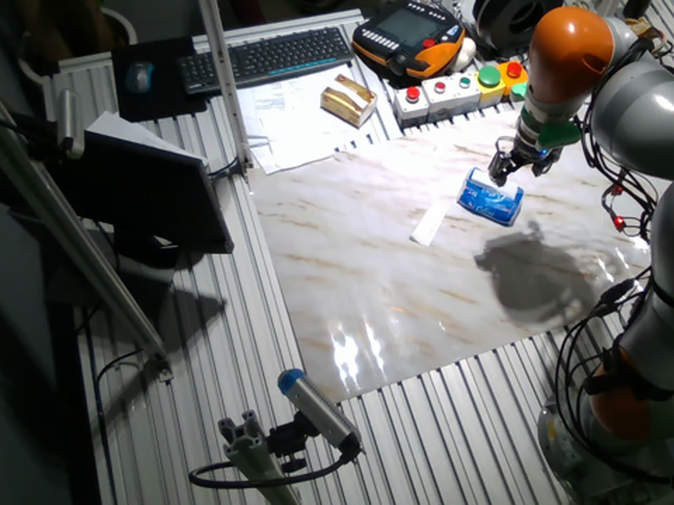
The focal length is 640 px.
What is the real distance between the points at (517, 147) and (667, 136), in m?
0.423
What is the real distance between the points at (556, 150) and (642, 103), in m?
0.435
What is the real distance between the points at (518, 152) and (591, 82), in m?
0.250
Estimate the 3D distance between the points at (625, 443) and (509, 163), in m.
0.574
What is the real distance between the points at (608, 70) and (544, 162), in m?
0.305
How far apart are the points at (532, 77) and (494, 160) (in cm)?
23.9
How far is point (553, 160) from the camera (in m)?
1.301
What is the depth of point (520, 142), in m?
1.204
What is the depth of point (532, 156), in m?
1.211
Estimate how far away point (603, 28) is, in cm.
97.3
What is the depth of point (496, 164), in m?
1.252
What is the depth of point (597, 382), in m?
0.980
